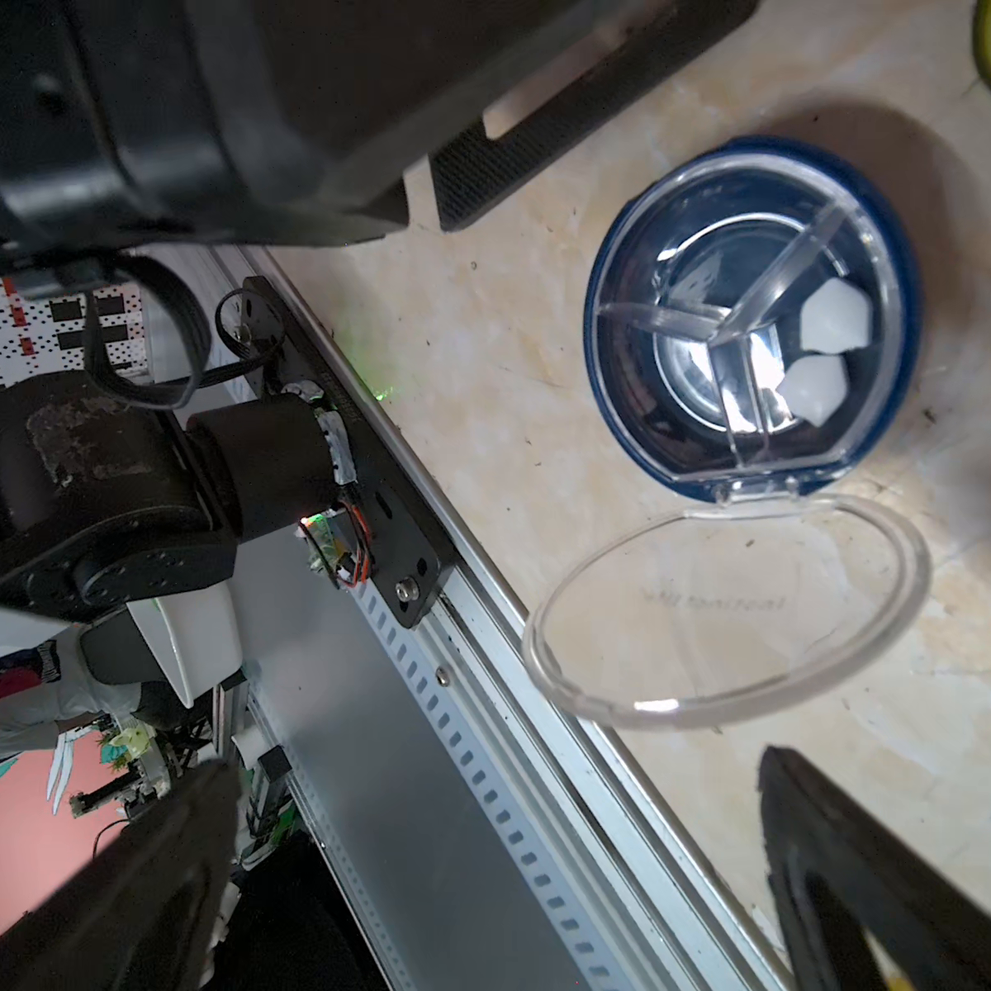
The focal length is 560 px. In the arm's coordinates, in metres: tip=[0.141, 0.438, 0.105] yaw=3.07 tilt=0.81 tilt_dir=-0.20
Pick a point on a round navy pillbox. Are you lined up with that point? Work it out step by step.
Round navy pillbox: pixel (750, 317)
Going straight down, the gripper lands at: (740, 588)
Error right in the image: about 0.000 m
Error up in the image: about 0.070 m
Image right, in the arm's axes = (cos(yaw), sin(yaw)) = (cos(3.07), sin(3.07)) = (-0.997, 0.072)
Image up, in the arm's axes = (-sin(yaw), cos(yaw)) = (-0.072, -0.997)
Move = error right * image right + error up * image up = 0.000 * (-0.997, 0.072) + 0.070 * (-0.072, -0.997) = (-0.005, -0.070) m
New position = tip + move = (0.141, 0.438) + (-0.005, -0.070) = (0.136, 0.368) m
Length of the move = sqrt((-0.005)^2 + (-0.070)^2) = 0.070 m
Lined up (within 0.02 m)? 0.070 >= 0.02, so no
